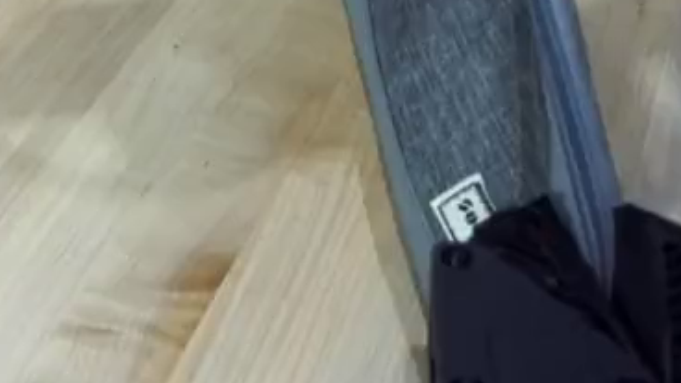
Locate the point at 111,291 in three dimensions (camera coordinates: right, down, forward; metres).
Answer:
(-0.083, 0.036, 0.261)

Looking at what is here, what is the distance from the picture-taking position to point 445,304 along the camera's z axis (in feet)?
0.479

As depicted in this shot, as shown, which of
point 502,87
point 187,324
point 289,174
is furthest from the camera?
point 289,174

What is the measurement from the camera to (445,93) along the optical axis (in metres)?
0.204

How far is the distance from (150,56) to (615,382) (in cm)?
25.2

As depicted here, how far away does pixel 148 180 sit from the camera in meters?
0.283

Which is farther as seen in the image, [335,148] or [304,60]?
[304,60]

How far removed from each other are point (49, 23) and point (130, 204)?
108mm

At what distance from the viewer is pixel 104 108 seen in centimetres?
30.1

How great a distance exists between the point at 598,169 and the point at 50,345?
196 millimetres

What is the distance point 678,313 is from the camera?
145 millimetres

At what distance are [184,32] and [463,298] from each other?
22.2cm

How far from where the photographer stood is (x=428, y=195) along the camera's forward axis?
0.205m

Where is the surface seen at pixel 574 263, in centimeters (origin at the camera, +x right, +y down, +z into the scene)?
(5.8, 1.8, 16.3)

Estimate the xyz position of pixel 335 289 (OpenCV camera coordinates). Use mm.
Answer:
(-1, 37, 256)

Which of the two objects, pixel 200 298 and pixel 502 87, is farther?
pixel 200 298

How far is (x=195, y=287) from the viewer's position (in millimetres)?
259

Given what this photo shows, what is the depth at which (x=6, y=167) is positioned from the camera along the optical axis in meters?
0.288

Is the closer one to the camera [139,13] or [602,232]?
[602,232]

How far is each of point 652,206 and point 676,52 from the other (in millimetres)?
88

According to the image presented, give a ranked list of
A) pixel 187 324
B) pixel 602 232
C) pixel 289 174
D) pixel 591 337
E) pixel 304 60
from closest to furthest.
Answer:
pixel 591 337
pixel 602 232
pixel 187 324
pixel 289 174
pixel 304 60

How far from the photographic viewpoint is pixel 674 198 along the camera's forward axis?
10.53 inches

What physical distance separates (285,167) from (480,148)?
106 millimetres
